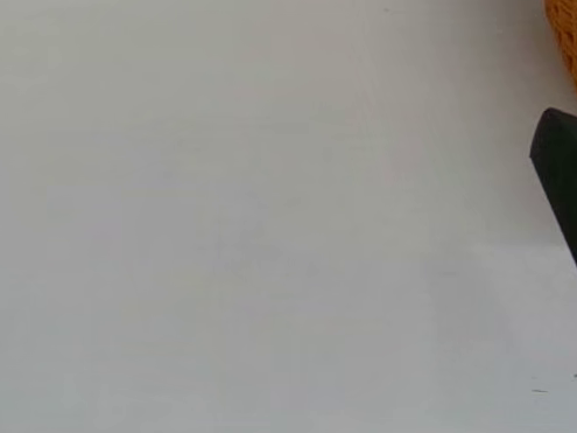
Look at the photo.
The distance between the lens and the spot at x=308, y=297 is 32 centimeters.
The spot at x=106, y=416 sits 28 centimeters from the camera.
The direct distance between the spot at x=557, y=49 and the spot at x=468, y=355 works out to 20 centimeters.
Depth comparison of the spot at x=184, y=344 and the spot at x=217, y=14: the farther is the spot at x=217, y=14.
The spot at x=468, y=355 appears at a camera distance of 31 centimeters.
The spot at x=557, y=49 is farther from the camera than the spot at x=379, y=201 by 7 centimeters.
